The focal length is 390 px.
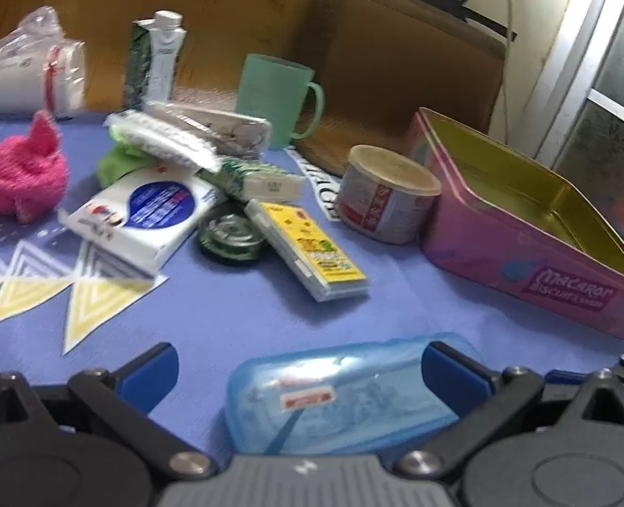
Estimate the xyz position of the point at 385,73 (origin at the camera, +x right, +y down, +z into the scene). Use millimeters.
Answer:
(105, -255, 506)

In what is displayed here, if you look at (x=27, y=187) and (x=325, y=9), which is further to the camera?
(x=325, y=9)

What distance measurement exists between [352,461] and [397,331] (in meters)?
0.190

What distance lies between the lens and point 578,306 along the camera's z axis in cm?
31.0

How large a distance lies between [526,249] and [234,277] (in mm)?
224

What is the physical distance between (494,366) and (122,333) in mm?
236

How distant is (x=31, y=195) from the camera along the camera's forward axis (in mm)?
195

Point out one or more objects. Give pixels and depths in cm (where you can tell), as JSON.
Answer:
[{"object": "blue-clothed worktop", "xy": [244, 310], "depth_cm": 22.0}, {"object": "open pink biscuit tin", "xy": [532, 220]}, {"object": "small round can", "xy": [385, 194], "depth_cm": 30.5}, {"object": "translucent blue case", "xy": [348, 394]}]

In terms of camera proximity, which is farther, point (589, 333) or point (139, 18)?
point (139, 18)

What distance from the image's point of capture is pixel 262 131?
32.1 centimetres

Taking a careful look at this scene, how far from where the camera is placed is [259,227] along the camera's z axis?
25.6 cm

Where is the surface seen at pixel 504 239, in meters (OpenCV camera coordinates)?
(0.149, -0.011, 0.277)

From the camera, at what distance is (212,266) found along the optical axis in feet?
0.792

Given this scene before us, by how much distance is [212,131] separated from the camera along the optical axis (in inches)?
12.34

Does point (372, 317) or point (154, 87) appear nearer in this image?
point (372, 317)

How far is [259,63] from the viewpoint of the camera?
39.1 centimetres

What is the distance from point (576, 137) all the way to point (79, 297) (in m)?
0.795

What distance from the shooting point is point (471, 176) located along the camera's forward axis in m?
0.553
